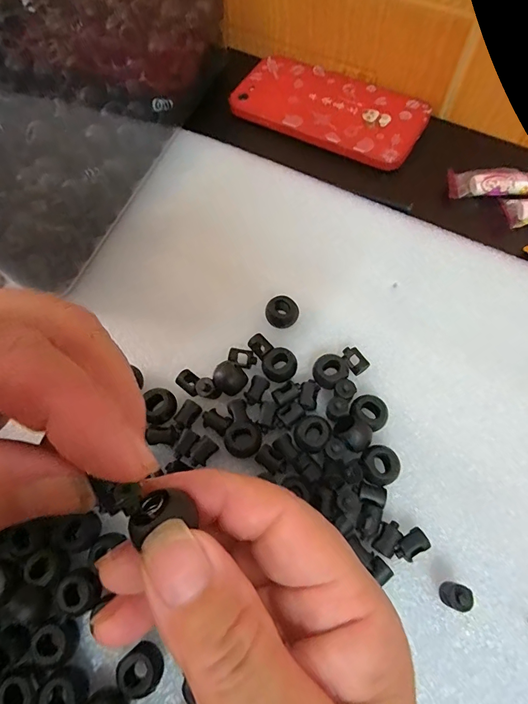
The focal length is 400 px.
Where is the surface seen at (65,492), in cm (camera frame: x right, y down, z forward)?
(-4.8, 3.4, 9.7)

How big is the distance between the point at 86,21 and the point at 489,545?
16.26 inches

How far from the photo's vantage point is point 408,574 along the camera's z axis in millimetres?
175

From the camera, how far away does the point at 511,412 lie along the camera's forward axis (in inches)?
7.97

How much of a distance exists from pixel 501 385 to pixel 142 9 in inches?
12.70

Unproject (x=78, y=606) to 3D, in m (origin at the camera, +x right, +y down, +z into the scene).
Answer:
(-0.076, 0.105, 0.166)

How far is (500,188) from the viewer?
26.2 cm

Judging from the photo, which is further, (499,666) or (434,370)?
(434,370)

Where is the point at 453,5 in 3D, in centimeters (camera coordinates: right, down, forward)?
(11.6, -21.3, 24.8)

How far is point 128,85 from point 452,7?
0.21m

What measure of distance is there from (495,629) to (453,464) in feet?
0.22

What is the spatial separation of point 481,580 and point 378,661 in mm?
99

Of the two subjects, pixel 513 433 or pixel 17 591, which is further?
pixel 513 433

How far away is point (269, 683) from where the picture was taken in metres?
0.09

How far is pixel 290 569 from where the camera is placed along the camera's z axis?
0.11 metres

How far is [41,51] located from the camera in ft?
0.93

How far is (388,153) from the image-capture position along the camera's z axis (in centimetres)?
27.8

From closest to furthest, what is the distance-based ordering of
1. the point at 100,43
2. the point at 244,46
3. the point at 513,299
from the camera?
1. the point at 513,299
2. the point at 100,43
3. the point at 244,46

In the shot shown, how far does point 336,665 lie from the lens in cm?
10.1

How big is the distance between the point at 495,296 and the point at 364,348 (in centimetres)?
8.1

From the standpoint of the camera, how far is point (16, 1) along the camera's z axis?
299mm

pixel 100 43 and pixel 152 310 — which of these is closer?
pixel 152 310

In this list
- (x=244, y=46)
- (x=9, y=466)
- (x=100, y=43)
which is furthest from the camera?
(x=244, y=46)
